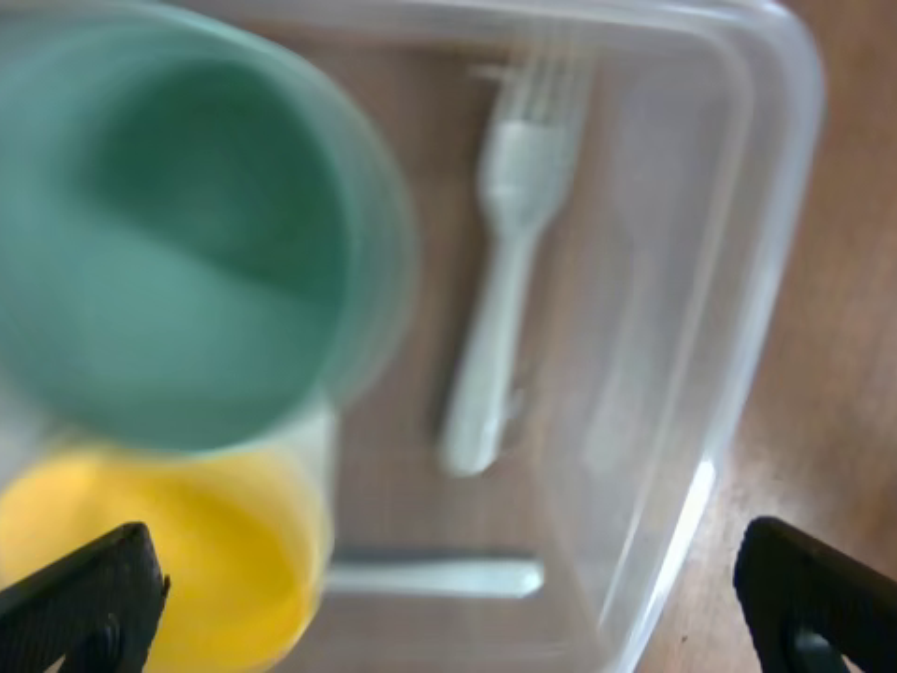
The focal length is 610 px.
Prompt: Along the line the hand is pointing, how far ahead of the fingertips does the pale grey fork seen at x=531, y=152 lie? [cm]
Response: 13.1 cm

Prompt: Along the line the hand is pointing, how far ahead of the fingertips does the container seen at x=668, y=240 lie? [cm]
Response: 13.6 cm

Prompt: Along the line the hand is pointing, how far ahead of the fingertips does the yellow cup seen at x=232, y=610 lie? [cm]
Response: 3.8 cm

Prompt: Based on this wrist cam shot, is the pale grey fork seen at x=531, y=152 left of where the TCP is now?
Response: no

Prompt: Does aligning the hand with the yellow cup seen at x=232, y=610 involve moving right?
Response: no

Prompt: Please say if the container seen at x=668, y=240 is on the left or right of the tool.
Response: right

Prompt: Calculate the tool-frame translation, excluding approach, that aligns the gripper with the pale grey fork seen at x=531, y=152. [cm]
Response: 2.5 cm to the right / 4.0 cm up

